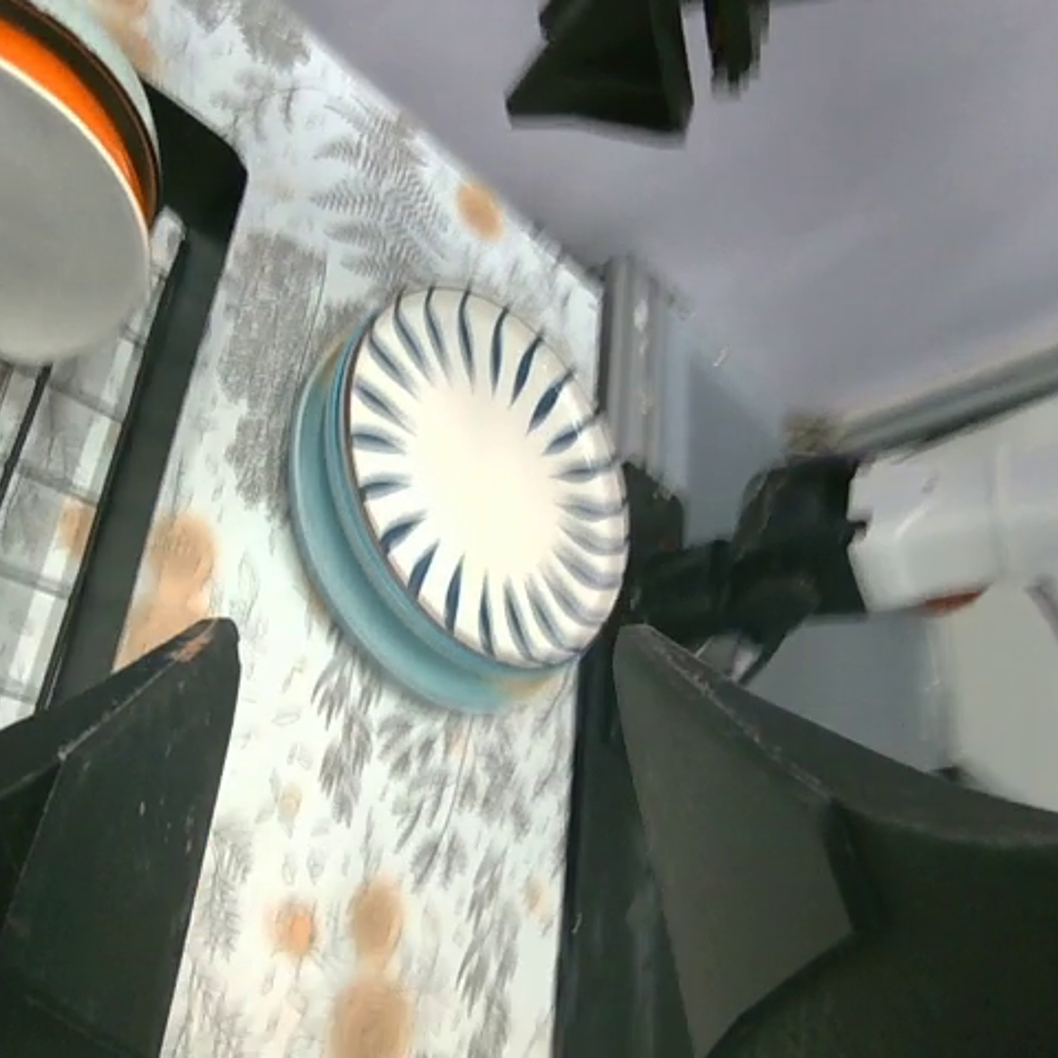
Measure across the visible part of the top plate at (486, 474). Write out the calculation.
Physical span ≈ 19.9 cm
Edges: (424, 291), (548, 663)
Apparent span = √((548 − 424)² + (663 − 291)²) = 392 px
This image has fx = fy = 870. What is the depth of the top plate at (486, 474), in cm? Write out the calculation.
Depth = focal length × physical span ÷ apparent span = 870 × 19.9 ÷ 392 = 44.2 cm
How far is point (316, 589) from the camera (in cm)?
38.5
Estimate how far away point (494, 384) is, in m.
0.472
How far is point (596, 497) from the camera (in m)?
0.506
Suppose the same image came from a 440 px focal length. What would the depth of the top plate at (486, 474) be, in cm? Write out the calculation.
Depth = focal length × physical span ÷ apparent span = 440 × 19.9 ÷ 392 = 22.3 cm
